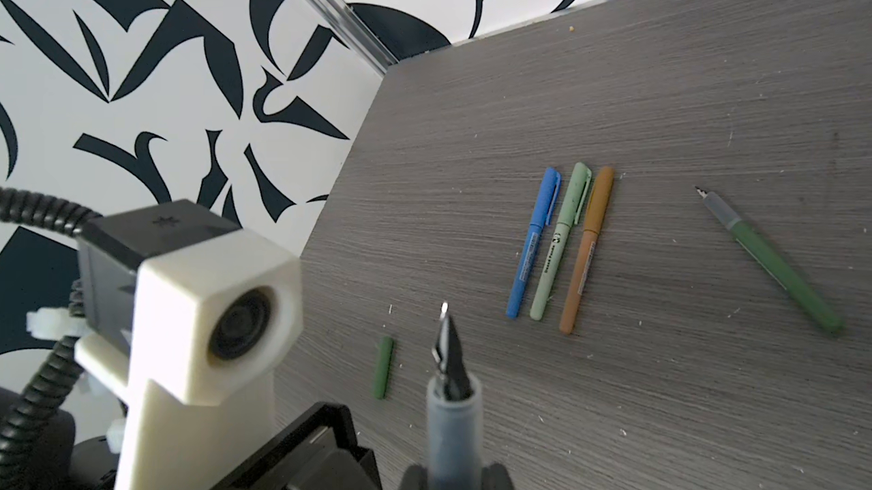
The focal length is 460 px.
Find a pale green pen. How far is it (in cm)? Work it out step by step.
Pixel: (582, 179)
Endpoints: (540, 320), (585, 165)
Span in the image = sqrt((585 - 540)^2 + (320 - 165)^2) = 161 px
Physical span: about 13.6 cm
Depth = focal length * physical span / span in the image = 460 * 13.6 / 161 = 38.9 cm
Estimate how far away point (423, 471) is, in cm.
8.9
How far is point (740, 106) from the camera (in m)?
0.356
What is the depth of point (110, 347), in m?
0.116
